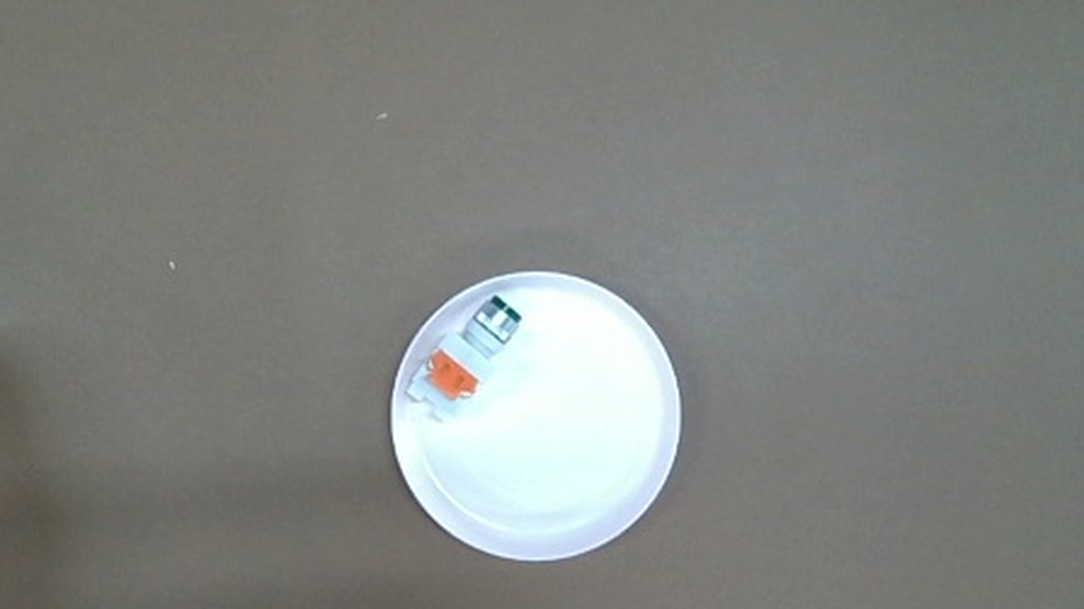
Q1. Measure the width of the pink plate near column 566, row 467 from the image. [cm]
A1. 18.5 cm.

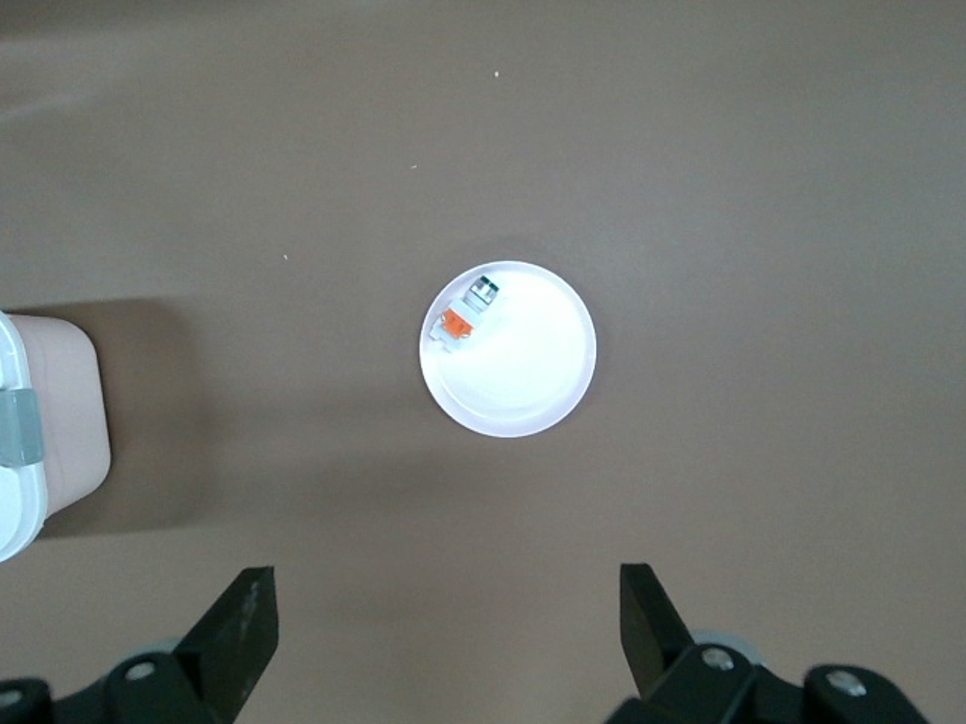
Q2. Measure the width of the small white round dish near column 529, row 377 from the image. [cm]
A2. 18.7 cm.

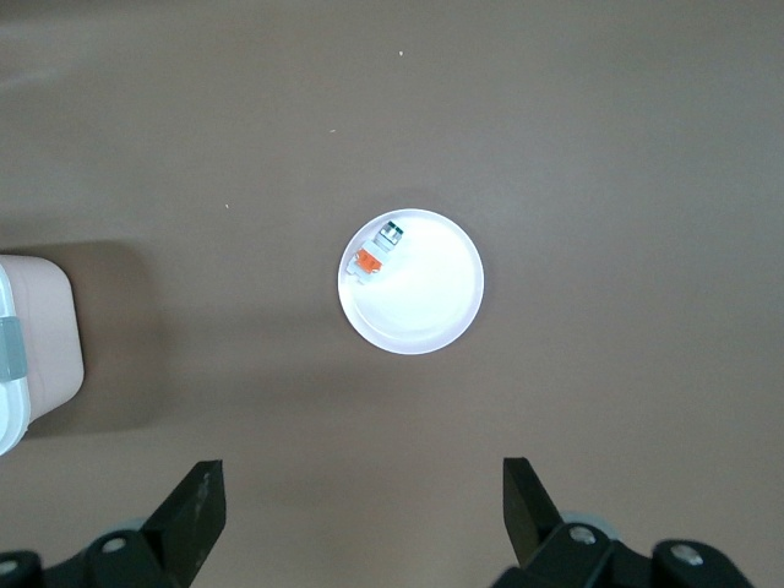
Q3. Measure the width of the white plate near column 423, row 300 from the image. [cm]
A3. 18.5 cm.

